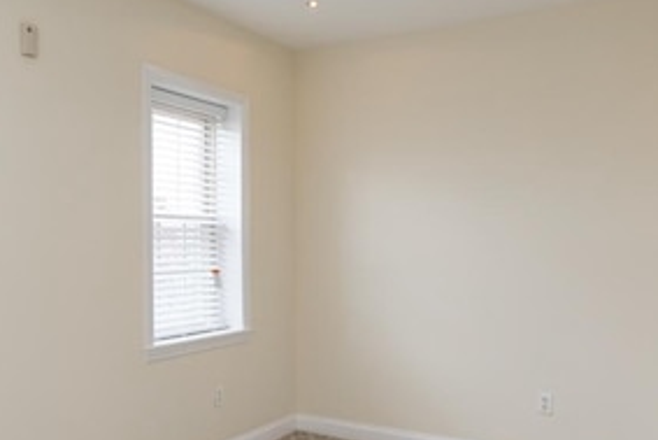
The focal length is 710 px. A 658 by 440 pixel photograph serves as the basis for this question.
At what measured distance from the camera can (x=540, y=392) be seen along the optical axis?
169 inches

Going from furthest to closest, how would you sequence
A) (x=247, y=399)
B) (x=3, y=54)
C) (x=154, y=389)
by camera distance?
(x=247, y=399) → (x=154, y=389) → (x=3, y=54)

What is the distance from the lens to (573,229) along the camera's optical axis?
425 centimetres

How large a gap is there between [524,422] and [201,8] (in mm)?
3029

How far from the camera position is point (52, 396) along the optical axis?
2969mm

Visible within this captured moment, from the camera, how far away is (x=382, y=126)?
4750 millimetres

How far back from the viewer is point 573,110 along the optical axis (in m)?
4.26

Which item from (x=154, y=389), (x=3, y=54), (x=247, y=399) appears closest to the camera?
(x=3, y=54)

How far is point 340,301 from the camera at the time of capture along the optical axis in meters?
4.87

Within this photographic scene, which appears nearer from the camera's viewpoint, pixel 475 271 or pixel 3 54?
pixel 3 54

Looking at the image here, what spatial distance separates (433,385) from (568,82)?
192cm

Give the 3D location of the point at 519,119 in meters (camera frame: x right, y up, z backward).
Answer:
(1.06, 0.57, -4.38)

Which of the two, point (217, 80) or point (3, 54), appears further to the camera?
point (217, 80)

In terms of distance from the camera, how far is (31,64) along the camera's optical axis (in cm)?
293

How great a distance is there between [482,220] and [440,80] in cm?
90

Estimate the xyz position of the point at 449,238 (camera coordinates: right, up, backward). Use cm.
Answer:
(71, -12, -455)

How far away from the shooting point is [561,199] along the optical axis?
4274 mm

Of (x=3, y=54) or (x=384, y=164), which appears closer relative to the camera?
(x=3, y=54)

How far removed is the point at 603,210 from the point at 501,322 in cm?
83

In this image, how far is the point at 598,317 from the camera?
4170mm

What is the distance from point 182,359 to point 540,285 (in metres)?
2.08

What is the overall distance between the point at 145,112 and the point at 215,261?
1.17 m

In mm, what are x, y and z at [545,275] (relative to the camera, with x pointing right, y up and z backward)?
(1189, -326, -4303)
